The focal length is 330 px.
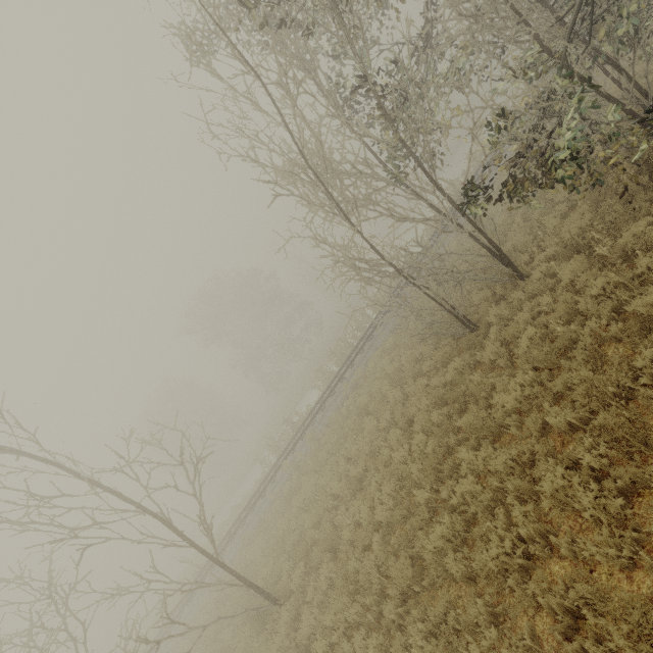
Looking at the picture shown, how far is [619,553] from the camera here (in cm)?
368

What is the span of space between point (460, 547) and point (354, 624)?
3.03 m

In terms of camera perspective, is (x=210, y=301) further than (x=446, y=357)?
Yes

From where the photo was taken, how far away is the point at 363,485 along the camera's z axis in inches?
390

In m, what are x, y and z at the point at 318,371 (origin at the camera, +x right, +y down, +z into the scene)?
(-0.59, 3.51, 25.27)

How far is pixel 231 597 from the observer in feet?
44.3

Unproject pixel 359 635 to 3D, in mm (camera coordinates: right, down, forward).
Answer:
(613, 5701, 6031)

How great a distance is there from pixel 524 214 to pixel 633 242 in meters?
6.57

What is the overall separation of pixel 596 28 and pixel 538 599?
35.0ft

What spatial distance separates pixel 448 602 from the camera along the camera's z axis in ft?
17.5

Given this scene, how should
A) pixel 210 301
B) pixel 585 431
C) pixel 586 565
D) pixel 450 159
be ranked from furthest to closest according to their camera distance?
pixel 450 159 > pixel 210 301 > pixel 585 431 > pixel 586 565

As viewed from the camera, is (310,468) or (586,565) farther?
(310,468)

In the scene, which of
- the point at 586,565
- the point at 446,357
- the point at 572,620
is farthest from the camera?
the point at 446,357

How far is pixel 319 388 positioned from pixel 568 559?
21.3 m

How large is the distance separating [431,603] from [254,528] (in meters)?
13.8

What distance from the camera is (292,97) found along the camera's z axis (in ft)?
21.1

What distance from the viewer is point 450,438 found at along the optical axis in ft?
24.7

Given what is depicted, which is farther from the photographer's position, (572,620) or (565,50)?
(565,50)

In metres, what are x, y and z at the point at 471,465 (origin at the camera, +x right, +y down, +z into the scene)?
(2.83, 2.71, 6.36)

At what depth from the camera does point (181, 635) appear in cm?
839

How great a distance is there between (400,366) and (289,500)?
859 centimetres
